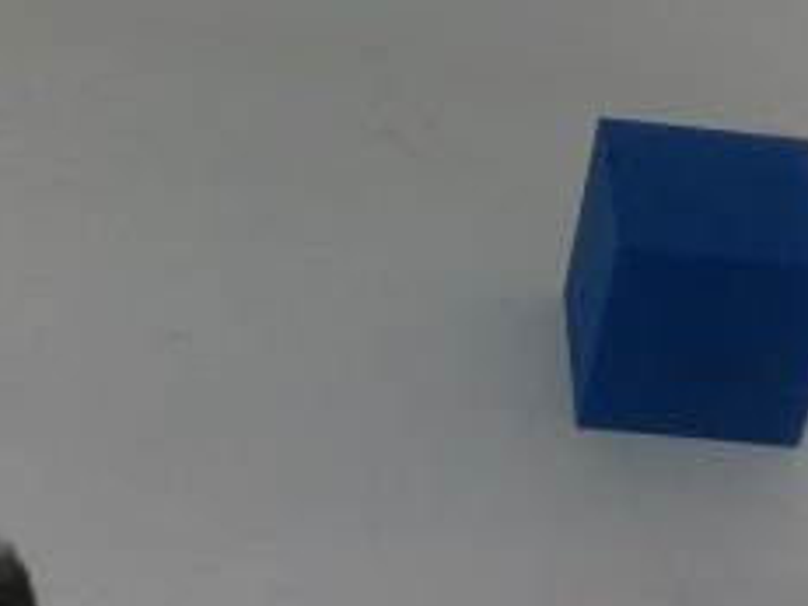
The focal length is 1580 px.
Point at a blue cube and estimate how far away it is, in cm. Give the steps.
Position in the image: (711, 278)
Endpoints: (695, 435), (725, 132)
Span in pixels = √((725 - 695)² + (435 - 132)²) = 304 px
Real span ≈ 7.0 cm
Distance from the camera = focal length × real span / span in pixels = 1580 × 7.0 / 304 = 36.4 cm
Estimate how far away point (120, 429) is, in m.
0.342
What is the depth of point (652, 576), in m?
0.327
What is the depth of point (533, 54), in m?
0.499
